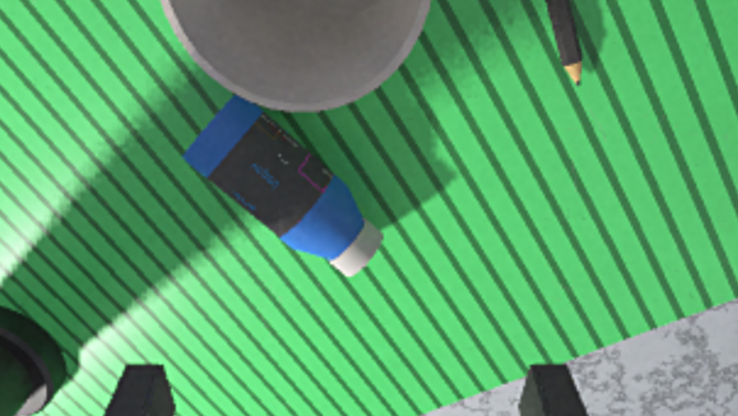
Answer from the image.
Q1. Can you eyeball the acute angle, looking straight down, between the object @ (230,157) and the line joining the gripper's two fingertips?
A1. roughly 42 degrees

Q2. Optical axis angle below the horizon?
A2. roughly 62 degrees

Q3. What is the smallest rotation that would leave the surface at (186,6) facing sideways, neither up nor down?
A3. roughly 9 degrees

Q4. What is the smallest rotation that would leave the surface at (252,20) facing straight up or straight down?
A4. roughly 81 degrees

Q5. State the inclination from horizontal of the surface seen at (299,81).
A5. roughly 81 degrees

